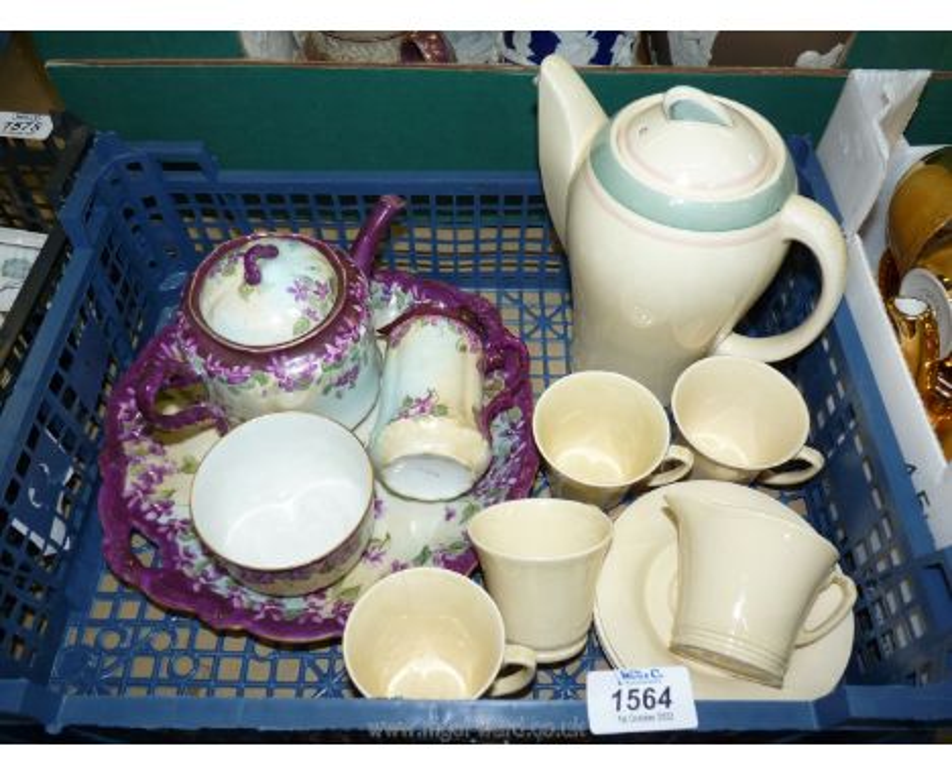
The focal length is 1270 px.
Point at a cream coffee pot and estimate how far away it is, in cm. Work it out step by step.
Pixel: (674, 226)
Opposite edges: (548, 60), (776, 361)
Apparent span = √((776 - 548)² + (361 - 60)²) = 378 px
Actual span ≈ 17.3 cm
Depth = focal length × actual span / apparent span = 1270 × 17.3 / 378 = 58.1 cm
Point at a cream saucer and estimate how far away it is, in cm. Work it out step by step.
Pixel: (656, 594)
Opposite edges: (611, 550), (833, 688)
Apparent span = √((833 - 611)² + (688 - 550)²) = 261 px
Actual span ≈ 12.7 cm
Depth = focal length × actual span / apparent span = 1270 × 12.7 / 261 = 61.8 cm
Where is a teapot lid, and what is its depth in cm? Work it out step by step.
Pixel: (694, 161)
Opposite edges: (592, 145), (796, 182)
Apparent span = √((796 - 592)² + (182 - 145)²) = 207 px
Actual span ≈ 9.3 cm
Depth = focal length × actual span / apparent span = 1270 × 9.3 / 207 = 57.1 cm
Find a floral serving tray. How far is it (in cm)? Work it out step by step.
Pixel: (397, 519)
Opposite edges: (104, 544), (527, 434)
Apparent span = √((527 - 104)² + (544 - 434)²) = 437 px
Actual span ≈ 22.1 cm
Depth = focal length × actual span / apparent span = 1270 × 22.1 / 437 = 64.2 cm
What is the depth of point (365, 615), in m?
0.58
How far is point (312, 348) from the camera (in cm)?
58.9
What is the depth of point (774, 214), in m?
0.57
